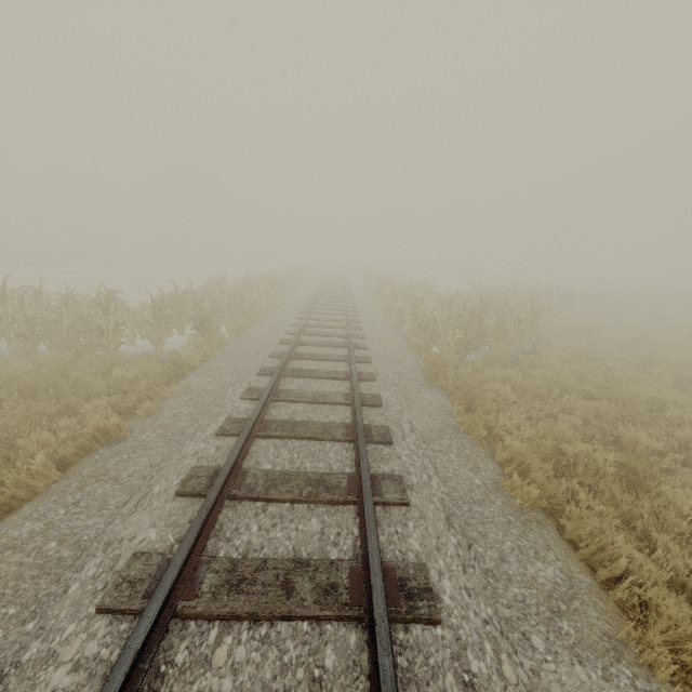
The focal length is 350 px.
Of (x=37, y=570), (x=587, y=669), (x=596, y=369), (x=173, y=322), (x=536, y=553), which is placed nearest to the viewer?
(x=587, y=669)

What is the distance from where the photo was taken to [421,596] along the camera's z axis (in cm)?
271

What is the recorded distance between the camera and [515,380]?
348 inches

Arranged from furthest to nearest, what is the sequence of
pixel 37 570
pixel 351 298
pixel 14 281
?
pixel 14 281, pixel 351 298, pixel 37 570

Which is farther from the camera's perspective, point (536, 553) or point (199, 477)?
point (199, 477)

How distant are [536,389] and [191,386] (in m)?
7.43

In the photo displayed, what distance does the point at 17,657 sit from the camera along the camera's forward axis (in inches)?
87.9

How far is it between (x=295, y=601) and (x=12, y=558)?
2.57 meters

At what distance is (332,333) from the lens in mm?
11016

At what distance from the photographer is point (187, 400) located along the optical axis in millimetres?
6215

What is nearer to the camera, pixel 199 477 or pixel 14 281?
pixel 199 477

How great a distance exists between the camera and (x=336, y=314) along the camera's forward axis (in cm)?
1441

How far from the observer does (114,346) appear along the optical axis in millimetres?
9164

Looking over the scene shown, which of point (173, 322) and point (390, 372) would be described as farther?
point (173, 322)

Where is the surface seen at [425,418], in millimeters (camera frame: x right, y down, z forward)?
(1405, 1290, 6117)

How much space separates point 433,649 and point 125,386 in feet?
23.0

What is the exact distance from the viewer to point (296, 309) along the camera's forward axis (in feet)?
49.9

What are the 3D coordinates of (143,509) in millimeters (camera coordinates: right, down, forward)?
(-2038, 1647, 3479)
